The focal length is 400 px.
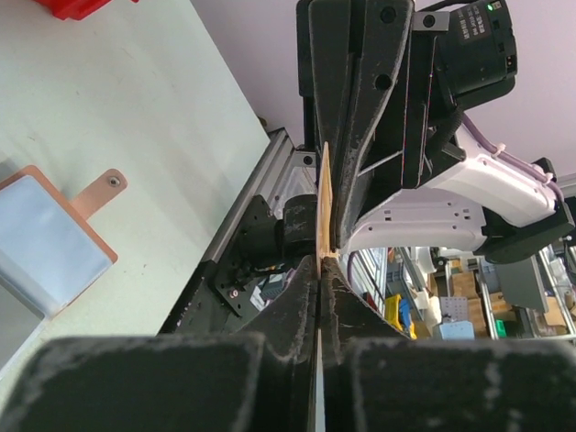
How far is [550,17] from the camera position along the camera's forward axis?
0.572 m

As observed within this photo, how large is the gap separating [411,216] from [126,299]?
1.088 ft

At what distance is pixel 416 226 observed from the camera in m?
0.477

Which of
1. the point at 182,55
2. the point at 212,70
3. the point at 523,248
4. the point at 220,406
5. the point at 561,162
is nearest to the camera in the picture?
the point at 220,406

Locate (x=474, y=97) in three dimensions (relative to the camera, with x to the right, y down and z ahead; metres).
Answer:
(0.137, -0.087, 0.276)

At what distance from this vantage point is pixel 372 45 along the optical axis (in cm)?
18.3

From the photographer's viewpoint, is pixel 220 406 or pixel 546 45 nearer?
pixel 220 406

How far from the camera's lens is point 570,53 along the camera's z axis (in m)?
0.598

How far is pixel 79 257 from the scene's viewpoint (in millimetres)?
339

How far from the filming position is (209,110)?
601mm

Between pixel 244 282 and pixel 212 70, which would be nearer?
pixel 244 282

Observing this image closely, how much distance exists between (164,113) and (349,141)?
396 millimetres

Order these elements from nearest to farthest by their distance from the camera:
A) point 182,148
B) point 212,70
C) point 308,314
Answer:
point 308,314
point 182,148
point 212,70

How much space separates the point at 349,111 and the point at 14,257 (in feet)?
0.894

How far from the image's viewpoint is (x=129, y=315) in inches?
15.55

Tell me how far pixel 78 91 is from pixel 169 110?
0.125 metres

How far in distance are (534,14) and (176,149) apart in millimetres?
572

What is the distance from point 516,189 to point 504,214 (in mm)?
43

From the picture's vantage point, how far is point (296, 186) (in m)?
0.792

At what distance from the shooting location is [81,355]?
3.4 centimetres

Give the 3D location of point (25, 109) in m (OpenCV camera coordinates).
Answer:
(-0.226, -0.092, 0.359)

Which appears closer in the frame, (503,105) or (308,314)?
(308,314)

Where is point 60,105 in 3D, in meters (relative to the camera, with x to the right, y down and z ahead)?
(-0.213, -0.104, 0.389)
